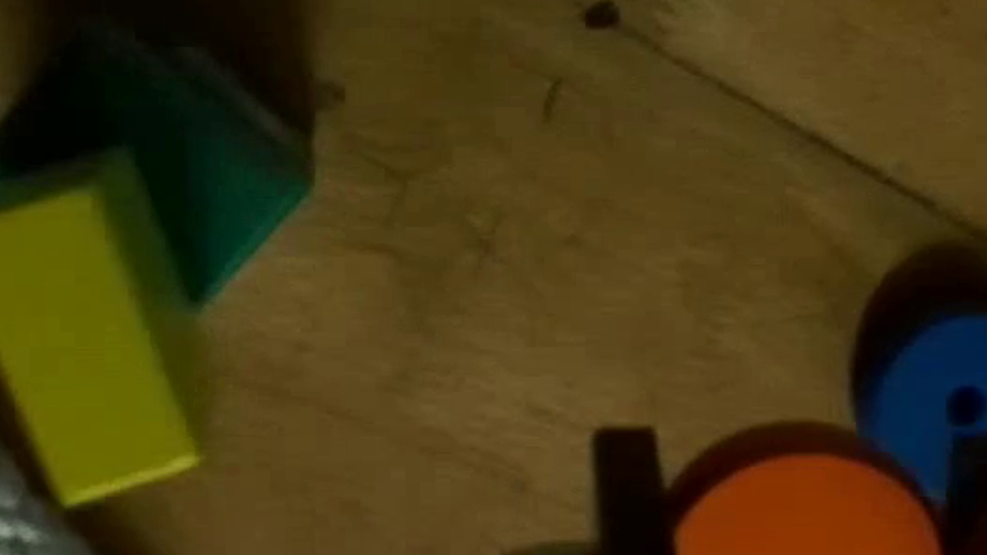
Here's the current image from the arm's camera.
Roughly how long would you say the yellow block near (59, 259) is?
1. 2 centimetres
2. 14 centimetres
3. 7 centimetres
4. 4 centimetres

4.

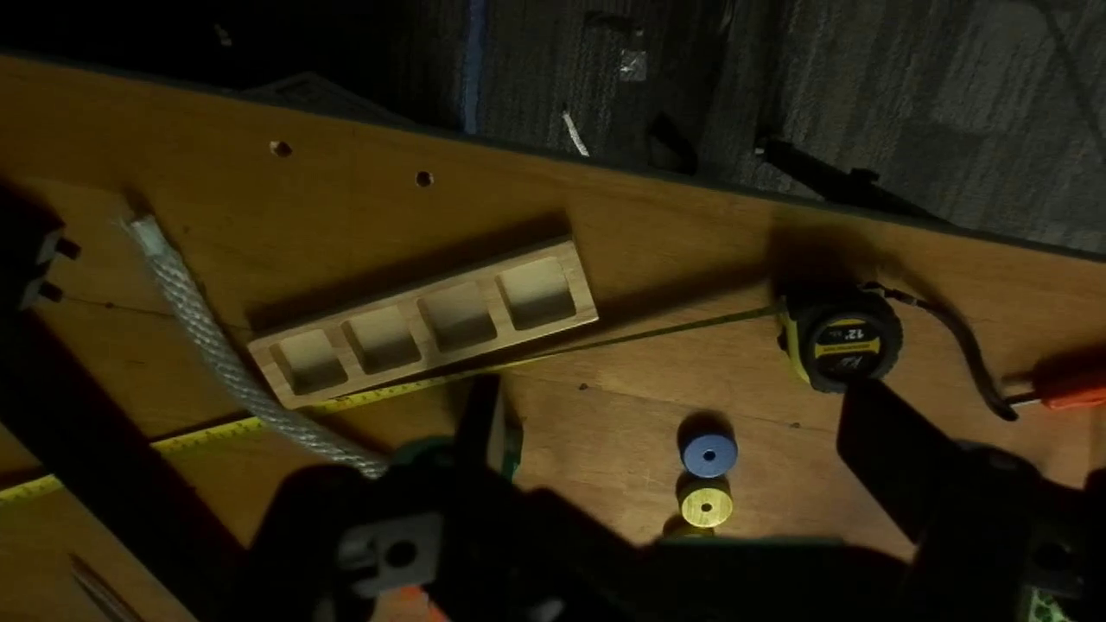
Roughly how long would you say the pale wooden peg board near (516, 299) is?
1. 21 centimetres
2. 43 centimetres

1.

